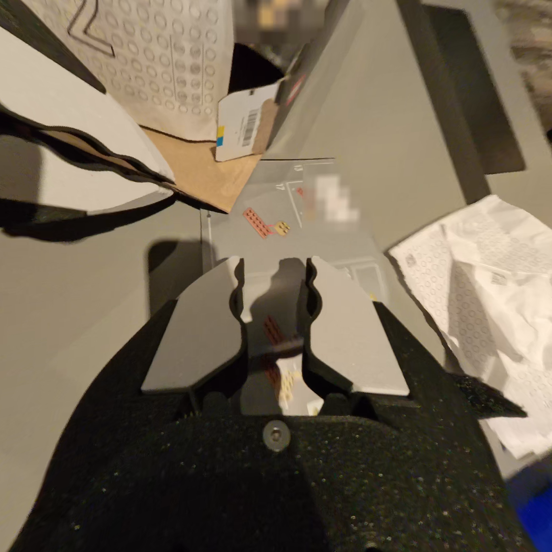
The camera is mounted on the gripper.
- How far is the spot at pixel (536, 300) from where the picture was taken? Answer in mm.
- 198mm.
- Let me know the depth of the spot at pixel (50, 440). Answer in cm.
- 14.5cm.
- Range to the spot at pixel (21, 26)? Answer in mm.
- 88mm.
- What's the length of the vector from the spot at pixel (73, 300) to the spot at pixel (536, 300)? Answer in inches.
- 14.4in.
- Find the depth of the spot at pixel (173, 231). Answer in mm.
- 186mm.
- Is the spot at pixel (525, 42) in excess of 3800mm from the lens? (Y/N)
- N.
